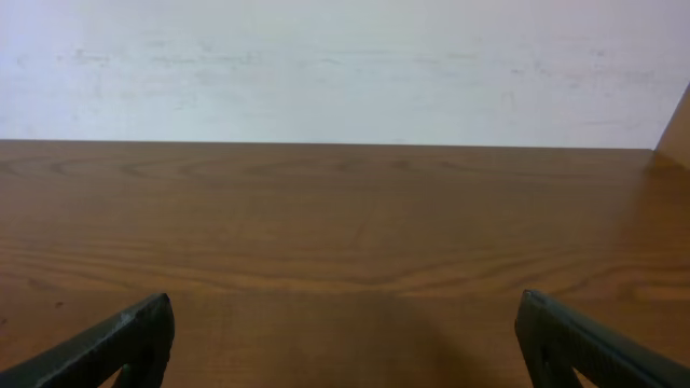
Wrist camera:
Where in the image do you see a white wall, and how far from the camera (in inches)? x=345, y=65, 21 inches
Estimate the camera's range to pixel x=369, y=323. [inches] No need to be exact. ~12 inches
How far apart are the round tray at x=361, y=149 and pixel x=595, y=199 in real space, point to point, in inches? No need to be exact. The camera can't see the round tray from here.
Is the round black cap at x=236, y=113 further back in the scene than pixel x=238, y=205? There isn't a round black cap in this view.
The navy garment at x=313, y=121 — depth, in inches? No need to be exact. There isn't a navy garment in this view.
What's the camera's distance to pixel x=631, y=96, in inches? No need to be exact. ~21 inches
